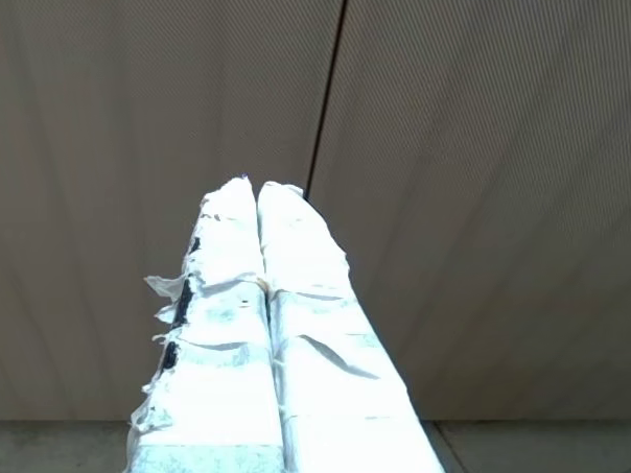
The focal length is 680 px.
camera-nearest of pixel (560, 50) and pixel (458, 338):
Pixel (560, 50).
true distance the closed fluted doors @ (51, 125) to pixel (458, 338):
373 mm.
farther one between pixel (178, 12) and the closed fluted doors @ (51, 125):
The closed fluted doors @ (51, 125).
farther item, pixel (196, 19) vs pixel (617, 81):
Pixel (617, 81).
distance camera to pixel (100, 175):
359 mm.
